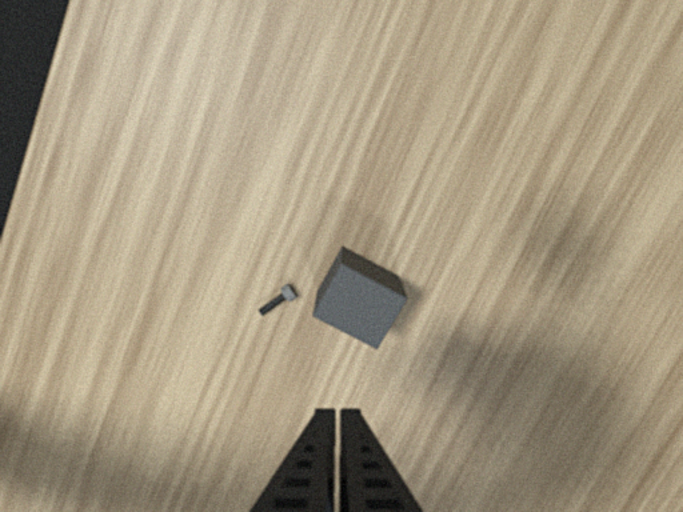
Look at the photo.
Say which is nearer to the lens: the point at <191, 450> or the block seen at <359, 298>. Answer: The block seen at <359, 298>
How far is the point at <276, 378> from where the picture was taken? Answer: 358 mm
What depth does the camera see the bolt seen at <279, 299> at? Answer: 337 mm
